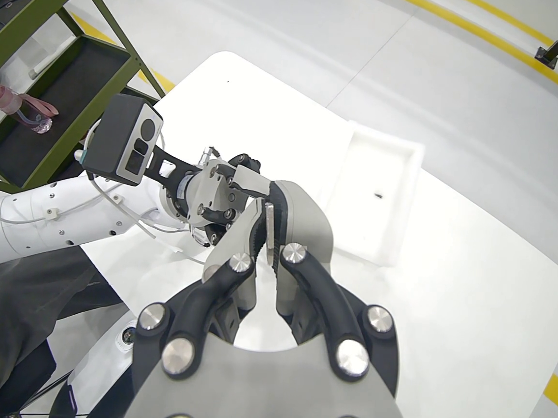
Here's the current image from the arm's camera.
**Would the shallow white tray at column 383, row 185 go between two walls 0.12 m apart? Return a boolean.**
false

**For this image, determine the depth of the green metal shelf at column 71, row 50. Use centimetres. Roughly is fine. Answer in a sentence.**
Looking through the camera, the green metal shelf at column 71, row 50 is about 91 cm away.

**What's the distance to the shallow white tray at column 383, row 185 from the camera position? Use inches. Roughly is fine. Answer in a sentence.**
In this image, the depth of the shallow white tray at column 383, row 185 is roughly 18 in.

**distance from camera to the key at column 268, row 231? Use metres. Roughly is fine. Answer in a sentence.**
The range from the camera to the key at column 268, row 231 is 0.12 m.

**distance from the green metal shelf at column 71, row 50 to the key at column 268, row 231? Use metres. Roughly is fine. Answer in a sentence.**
The segment joining the green metal shelf at column 71, row 50 and the key at column 268, row 231 has a length of 1.31 m.

